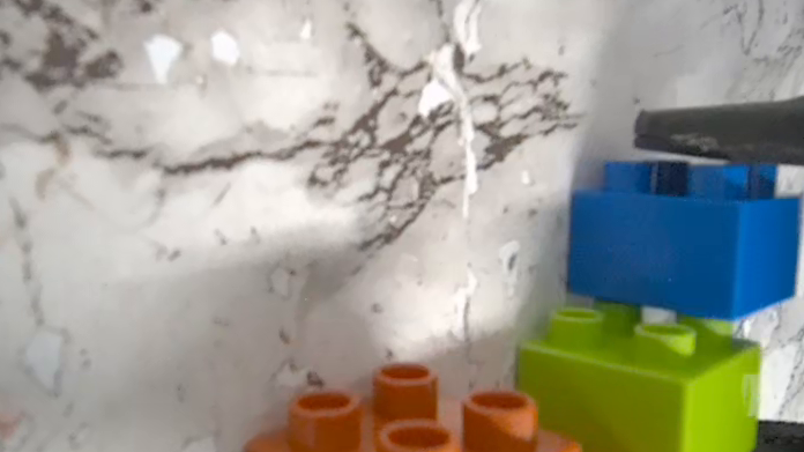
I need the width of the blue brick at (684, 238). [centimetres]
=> Roughly 2.6 centimetres
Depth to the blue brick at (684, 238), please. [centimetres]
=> Roughly 13.0 centimetres
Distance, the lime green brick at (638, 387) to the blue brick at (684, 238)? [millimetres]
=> Roughly 26 millimetres
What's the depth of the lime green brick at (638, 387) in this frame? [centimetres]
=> Roughly 12.3 centimetres
